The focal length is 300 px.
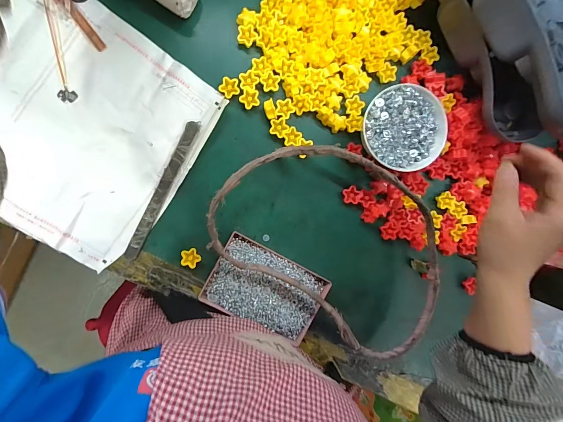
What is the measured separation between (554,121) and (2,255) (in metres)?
1.234

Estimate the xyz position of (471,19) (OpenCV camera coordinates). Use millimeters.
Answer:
(241, -244, 395)

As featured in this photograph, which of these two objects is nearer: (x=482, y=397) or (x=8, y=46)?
(x=482, y=397)

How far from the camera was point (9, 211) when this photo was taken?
1.166 ft

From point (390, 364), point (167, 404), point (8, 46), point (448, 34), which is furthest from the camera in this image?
point (390, 364)

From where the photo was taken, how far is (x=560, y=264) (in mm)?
462

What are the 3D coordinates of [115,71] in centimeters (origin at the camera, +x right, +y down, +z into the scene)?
(-21.5, -18.0, 37.7)

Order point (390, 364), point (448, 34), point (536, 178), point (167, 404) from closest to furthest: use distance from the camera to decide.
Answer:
point (167, 404) → point (536, 178) → point (448, 34) → point (390, 364)

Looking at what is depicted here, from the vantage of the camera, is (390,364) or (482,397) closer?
(482,397)

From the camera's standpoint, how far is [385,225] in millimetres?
451

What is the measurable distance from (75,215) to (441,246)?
51.8cm

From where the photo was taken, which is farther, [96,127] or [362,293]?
[362,293]

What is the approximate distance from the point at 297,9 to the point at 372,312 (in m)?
0.438

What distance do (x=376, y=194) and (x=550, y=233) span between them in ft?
0.685

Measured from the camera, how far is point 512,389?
0.955 ft

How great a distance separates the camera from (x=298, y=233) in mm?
441

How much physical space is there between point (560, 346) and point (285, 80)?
58.6 cm

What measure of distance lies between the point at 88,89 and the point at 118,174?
0.370 ft

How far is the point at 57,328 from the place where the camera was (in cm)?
106.1

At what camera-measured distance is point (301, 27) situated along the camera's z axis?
0.401m

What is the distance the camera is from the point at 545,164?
10.92 inches

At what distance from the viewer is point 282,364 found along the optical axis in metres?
0.269

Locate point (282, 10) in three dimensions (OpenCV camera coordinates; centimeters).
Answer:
(0.1, -26.3, 39.4)
